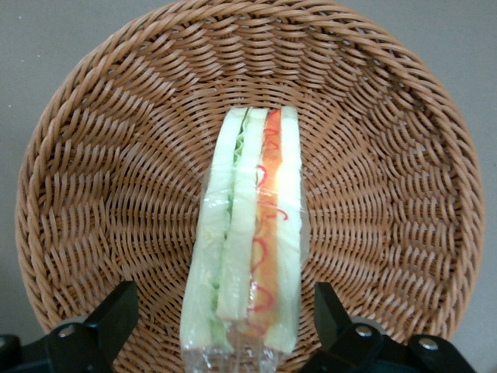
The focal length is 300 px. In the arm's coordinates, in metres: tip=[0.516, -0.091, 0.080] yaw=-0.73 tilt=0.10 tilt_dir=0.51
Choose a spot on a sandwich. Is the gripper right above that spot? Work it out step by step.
Sandwich: pixel (251, 232)
Where the gripper would land: (228, 287)
Gap right in the picture ≈ 0.013 m
Gap up in the picture ≈ 0.034 m
Picture right, in the arm's axes = (cos(yaw), sin(yaw)) = (cos(-0.73), sin(-0.73)) = (0.745, -0.667)
Picture up, in the arm's axes = (-sin(yaw), cos(yaw)) = (0.667, 0.745)
Move = gap right × picture right + gap up × picture up = 0.013 × (0.745, -0.667) + 0.034 × (0.667, 0.745) = (0.032, 0.017) m
Target = tip + move = (0.516, -0.091) + (0.032, 0.017) = (0.548, -0.074) m
Length of the move = √(0.032² + 0.017²) = 0.036 m
Lined up (within 0.02 m)? 0.036 ≥ 0.02, so no
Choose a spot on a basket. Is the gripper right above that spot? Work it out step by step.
Basket: pixel (101, 179)
Where the gripper would land: (228, 287)
Gap right in the picture ≈ -0.094 m
Gap up in the picture ≈ 0.057 m
Picture right, in the arm's axes = (cos(yaw), sin(yaw)) = (cos(-0.73), sin(-0.73)) = (0.745, -0.667)
Picture up, in the arm's axes = (-sin(yaw), cos(yaw)) = (0.667, 0.745)
Move = gap right × picture right + gap up × picture up = -0.094 × (0.745, -0.667) + 0.057 × (0.667, 0.745) = (-0.032, 0.105) m
Target = tip + move = (0.516, -0.091) + (-0.032, 0.105) = (0.484, 0.014) m
Length of the move = √((-0.032)² + 0.105²) = 0.110 m
Lined up (within 0.02 m)? 0.110 ≥ 0.02, so no
